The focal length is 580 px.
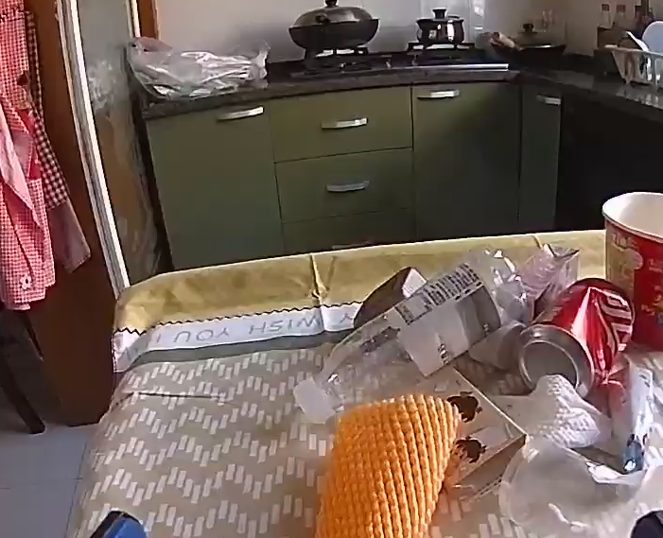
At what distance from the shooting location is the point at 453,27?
2.030 meters

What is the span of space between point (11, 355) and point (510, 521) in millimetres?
2146

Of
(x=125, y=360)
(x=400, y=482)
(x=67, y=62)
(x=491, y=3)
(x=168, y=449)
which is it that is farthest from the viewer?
(x=491, y=3)

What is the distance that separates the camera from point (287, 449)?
15.44 inches

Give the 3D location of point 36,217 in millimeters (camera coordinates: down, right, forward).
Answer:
(-140, -693, 1248)

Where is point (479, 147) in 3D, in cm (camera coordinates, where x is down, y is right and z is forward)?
(-44.1, 51.3, 198.8)

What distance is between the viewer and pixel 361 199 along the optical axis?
2.018 meters

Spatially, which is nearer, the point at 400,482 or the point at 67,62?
the point at 400,482

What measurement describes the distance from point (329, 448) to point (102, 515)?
166 millimetres

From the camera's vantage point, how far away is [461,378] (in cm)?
39.3

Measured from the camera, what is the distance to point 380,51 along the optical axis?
227.9cm

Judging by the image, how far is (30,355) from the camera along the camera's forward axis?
197.0 centimetres

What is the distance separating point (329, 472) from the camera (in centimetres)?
33.5

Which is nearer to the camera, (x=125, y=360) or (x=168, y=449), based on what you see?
(x=168, y=449)

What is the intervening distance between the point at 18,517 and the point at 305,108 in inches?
58.61

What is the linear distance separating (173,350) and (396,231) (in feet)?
5.312

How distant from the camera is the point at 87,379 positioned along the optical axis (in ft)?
4.987

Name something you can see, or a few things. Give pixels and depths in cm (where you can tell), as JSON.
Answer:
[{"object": "orange foam net sleeve", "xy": [383, 504]}, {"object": "crushed red cola can", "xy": [582, 329], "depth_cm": 38.3}, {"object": "clothed table", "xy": [241, 457], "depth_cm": 38.9}, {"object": "milk carton", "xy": [486, 436], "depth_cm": 33.7}]
